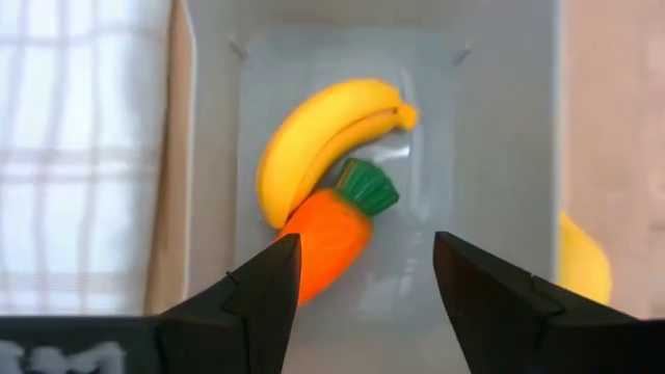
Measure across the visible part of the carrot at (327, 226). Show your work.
True size ≈ 3.6 cm
Opposite edges: (303, 203), (359, 255)
Size in the image = √((359 − 303)² + (255 − 203)²) = 76 px
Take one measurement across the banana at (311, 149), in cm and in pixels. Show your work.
True size ≈ 8.6 cm
Opposite edges: (257, 191), (393, 88)
Size in the image = √((393 − 257)² + (191 − 88)²) = 171 px
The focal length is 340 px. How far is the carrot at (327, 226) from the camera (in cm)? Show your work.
Depth = focal length × true size / size in the image = 340 × 3.6 / 76 = 16.1 cm
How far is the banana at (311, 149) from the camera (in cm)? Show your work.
Depth = focal length × true size / size in the image = 340 × 8.6 / 171 = 17.1 cm
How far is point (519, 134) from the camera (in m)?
0.196
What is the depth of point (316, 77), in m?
0.192
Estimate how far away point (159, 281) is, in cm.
18.6
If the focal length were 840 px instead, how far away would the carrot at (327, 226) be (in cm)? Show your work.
Depth = focal length × true size / size in the image = 840 × 3.6 / 76 = 39.8 cm
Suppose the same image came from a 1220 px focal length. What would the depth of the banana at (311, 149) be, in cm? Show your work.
Depth = focal length × true size / size in the image = 1220 × 8.6 / 171 = 61.4 cm
